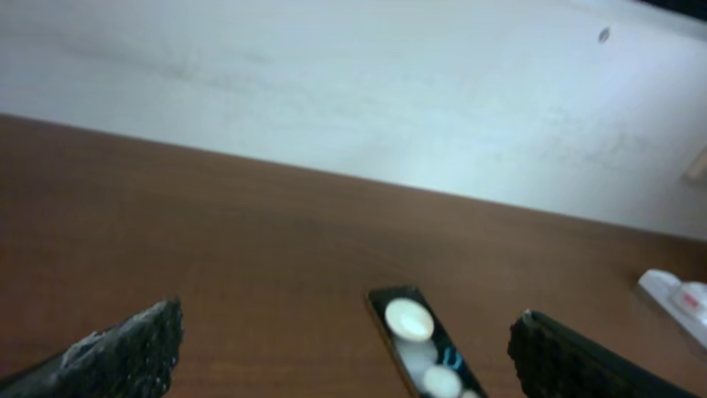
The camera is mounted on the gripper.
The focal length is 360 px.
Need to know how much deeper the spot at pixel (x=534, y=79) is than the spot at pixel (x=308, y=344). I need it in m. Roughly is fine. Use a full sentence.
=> The spot at pixel (x=534, y=79) is farther from the camera than the spot at pixel (x=308, y=344) by 0.25 meters.
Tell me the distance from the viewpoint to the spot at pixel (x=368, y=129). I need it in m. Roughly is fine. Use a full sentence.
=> The image puts the spot at pixel (x=368, y=129) at a depth of 0.62 meters.
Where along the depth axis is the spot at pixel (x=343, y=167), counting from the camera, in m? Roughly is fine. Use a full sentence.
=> The range from the camera to the spot at pixel (x=343, y=167) is 0.66 meters.
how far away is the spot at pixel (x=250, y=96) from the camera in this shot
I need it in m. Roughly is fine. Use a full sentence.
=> The z-distance from the camera to the spot at pixel (x=250, y=96) is 0.57 meters.
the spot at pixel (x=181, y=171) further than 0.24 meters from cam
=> Yes
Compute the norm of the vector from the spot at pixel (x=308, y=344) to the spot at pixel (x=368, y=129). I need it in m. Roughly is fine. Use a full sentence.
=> The actual distance between the spot at pixel (x=308, y=344) and the spot at pixel (x=368, y=129) is close to 0.39 meters.
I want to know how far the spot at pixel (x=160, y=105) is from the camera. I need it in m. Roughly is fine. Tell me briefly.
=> The depth of the spot at pixel (x=160, y=105) is 0.57 meters.
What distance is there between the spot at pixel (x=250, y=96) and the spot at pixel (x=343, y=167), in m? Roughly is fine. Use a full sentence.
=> Measured point to point, the spot at pixel (x=250, y=96) and the spot at pixel (x=343, y=167) are 0.20 meters apart.
